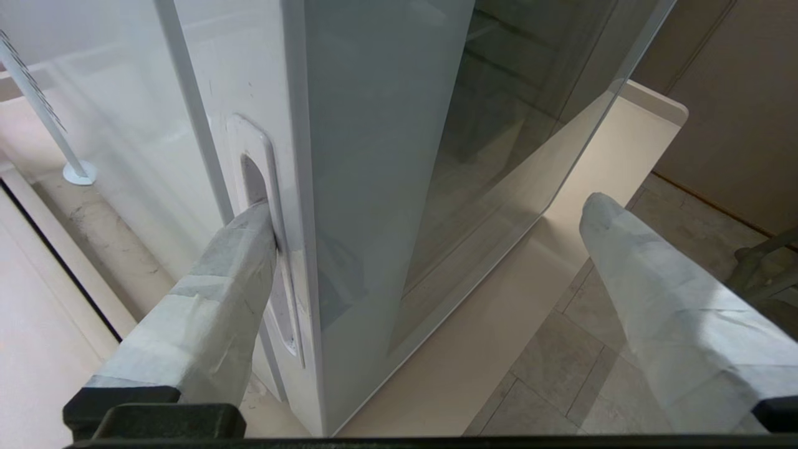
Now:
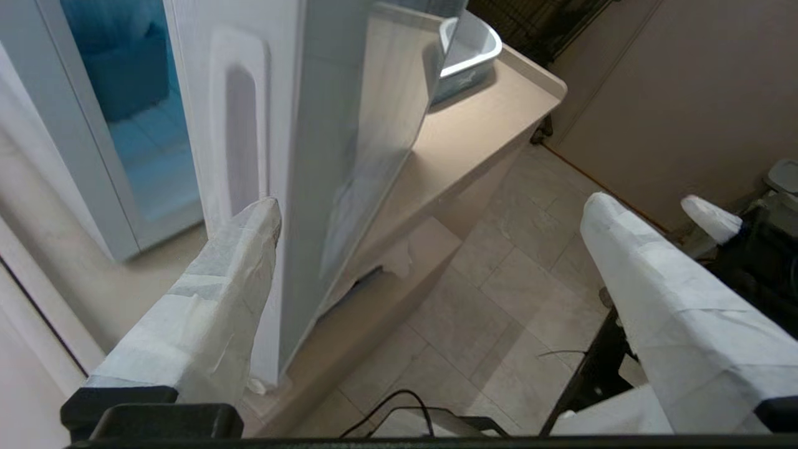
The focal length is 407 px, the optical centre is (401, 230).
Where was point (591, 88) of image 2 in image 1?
[667, 86]
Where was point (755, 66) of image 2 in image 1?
out of view
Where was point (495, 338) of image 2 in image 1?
[588, 368]
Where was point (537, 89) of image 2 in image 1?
[652, 116]
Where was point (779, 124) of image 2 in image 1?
out of view
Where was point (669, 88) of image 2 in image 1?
[764, 78]
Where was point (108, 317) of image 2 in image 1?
out of view
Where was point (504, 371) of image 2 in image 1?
[602, 404]
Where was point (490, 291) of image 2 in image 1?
[576, 316]
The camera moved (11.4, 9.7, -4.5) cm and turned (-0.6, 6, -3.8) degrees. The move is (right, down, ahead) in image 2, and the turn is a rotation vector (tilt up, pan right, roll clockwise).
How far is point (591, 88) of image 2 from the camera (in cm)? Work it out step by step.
In image 1: (667, 86)
Lens distortion: small
Corrected for the turn = (667, 86) rotated by (0.6, -6, 3.8) degrees = (619, 106)
Parallax in x = 619 - 591 = 28 px
Pixels from centre = 619 - 401 = 218 px
Depth = (focal length * move right - pixels from centre * move ahead) / parallax = (407 * 11.4 - 218 * (-4.5)) / 28 = (4639.8 - (-981)) / 28 = 5620.8 / 28 = 200.7 cm
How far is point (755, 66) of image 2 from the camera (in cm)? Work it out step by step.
In image 1: out of view, so can't triangulate
Estimated depth ~ 159.7 cm
